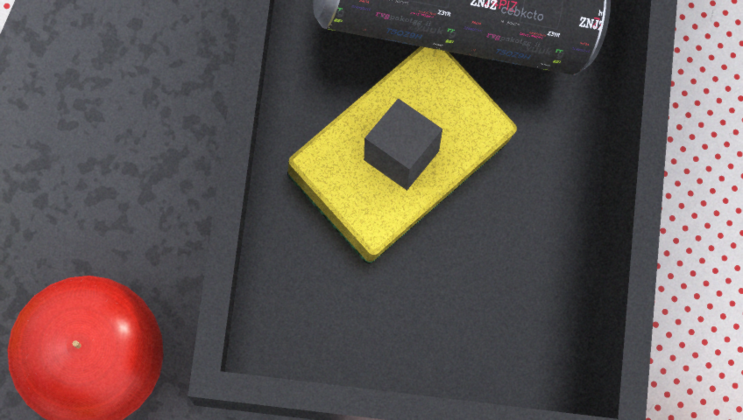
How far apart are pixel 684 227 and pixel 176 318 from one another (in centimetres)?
25.9

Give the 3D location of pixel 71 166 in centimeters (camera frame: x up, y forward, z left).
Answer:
(2.1, 70.8, 14.8)

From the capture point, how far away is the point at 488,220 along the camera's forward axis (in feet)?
2.35

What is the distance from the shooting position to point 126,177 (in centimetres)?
70.9

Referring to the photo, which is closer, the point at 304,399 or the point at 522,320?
the point at 304,399

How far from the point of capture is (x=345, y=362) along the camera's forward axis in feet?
2.29

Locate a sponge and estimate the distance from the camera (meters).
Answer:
(372, 193), 0.683 meters

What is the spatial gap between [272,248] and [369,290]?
0.05 m

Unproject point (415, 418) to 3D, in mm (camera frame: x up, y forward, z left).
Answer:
(-91, 624, -19)

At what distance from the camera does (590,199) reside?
0.72 metres

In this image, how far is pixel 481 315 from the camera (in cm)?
70.8

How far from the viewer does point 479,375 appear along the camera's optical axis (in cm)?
70.2

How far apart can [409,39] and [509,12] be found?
4.8 centimetres

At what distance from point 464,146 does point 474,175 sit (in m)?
0.03

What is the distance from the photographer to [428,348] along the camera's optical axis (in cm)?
70.3

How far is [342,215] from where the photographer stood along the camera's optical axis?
0.68 metres

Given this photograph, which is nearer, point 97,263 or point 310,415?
point 310,415

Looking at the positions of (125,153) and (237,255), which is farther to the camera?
(125,153)
